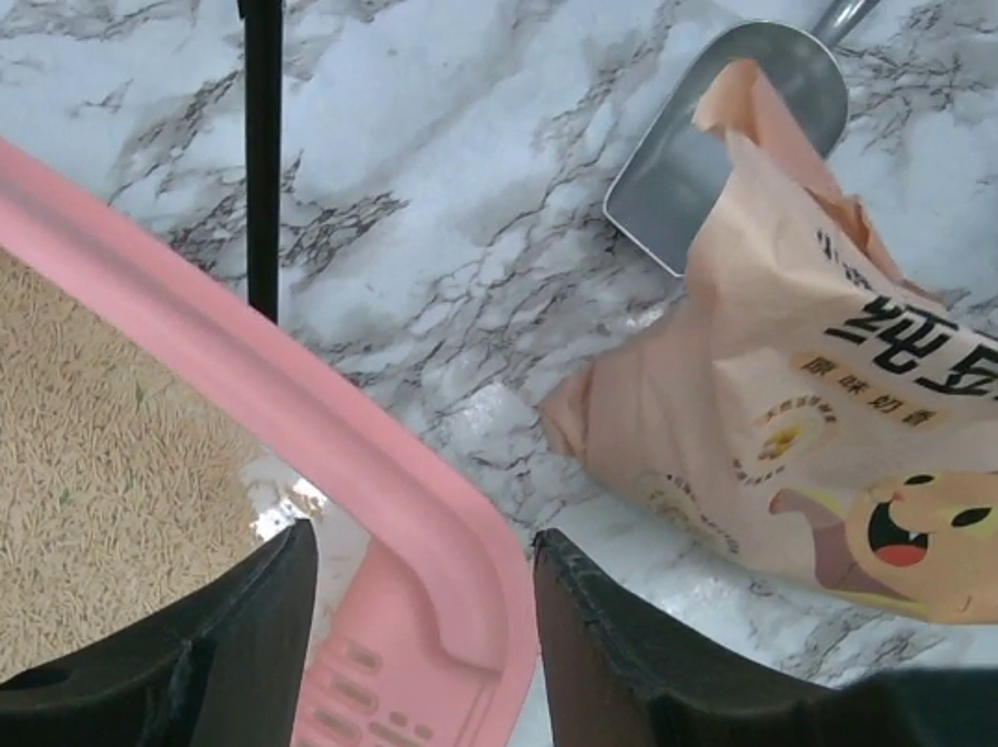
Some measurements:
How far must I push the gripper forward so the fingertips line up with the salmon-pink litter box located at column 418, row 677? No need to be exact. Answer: 2 centimeters.
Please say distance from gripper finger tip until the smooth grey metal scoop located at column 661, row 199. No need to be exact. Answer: 28 centimeters.
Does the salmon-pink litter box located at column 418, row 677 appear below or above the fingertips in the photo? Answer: Below.
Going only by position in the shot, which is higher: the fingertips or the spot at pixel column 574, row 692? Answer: The fingertips.
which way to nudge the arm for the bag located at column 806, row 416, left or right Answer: Right.
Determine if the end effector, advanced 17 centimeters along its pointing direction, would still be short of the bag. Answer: No.
